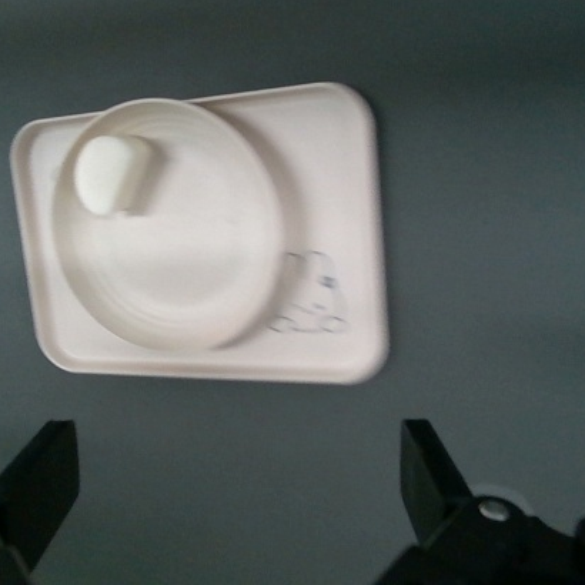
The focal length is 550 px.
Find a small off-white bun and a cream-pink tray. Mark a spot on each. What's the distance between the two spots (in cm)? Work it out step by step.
Small off-white bun: at (113, 176), depth ≈ 41.7 cm
Cream-pink tray: at (348, 173), depth ≈ 39.5 cm
Difference across the image ≈ 17.4 cm
Depth difference = 41.7 - 39.5 = 2.2 cm
Distance = √(difference across the image² + depth difference²) = √(17.4² + 2.2²) = 17.5 cm
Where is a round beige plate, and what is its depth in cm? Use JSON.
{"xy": [191, 266], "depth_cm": 44.4}
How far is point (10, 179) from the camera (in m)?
0.484
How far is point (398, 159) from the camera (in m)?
0.388
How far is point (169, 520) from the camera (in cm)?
49.1
